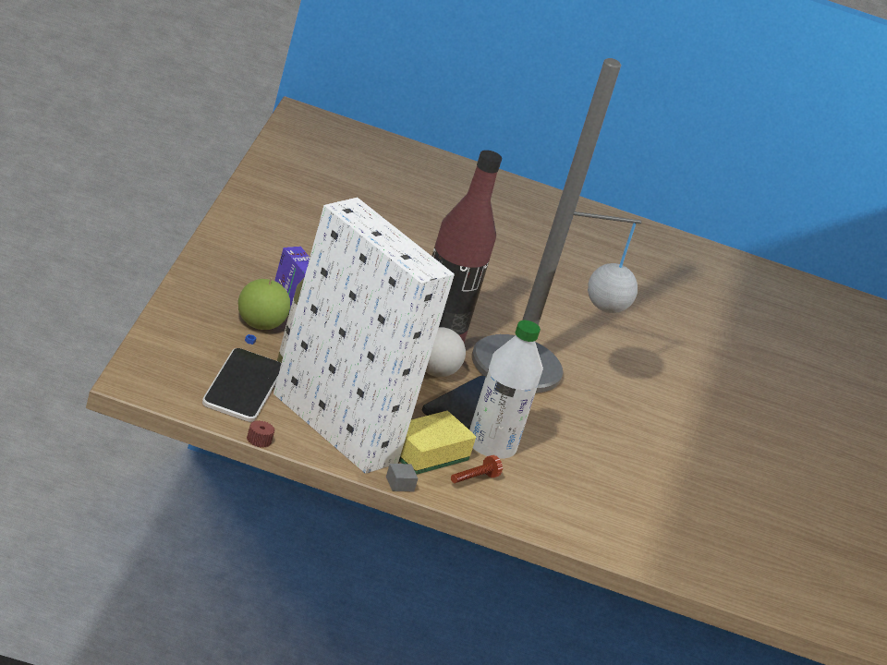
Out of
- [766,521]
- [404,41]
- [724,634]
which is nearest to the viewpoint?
[766,521]

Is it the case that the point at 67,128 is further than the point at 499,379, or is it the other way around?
the point at 67,128

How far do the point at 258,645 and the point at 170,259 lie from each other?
3.553ft

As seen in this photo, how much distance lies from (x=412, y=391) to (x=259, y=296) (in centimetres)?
32.3

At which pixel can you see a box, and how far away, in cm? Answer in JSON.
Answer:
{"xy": [362, 333], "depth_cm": 380.4}

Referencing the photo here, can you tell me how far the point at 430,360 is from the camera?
4.055 meters

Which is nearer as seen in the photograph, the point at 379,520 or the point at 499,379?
the point at 499,379

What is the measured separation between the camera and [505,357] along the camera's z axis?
12.794ft

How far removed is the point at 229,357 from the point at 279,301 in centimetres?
11.4

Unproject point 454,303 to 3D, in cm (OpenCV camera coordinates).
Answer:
(1.4, -3.9, 408.4)

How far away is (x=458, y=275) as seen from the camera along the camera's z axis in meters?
4.061

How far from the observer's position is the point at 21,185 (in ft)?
18.298

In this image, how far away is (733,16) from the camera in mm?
4435

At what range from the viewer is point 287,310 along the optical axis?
4064mm

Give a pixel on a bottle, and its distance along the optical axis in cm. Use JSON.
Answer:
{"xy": [507, 393], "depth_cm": 390.9}

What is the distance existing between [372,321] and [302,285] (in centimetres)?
13.2

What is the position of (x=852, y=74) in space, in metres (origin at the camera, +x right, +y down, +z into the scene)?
(0.596, -0.377, 4.437)

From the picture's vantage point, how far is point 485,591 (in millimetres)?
4878

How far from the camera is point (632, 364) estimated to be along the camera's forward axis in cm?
424.9
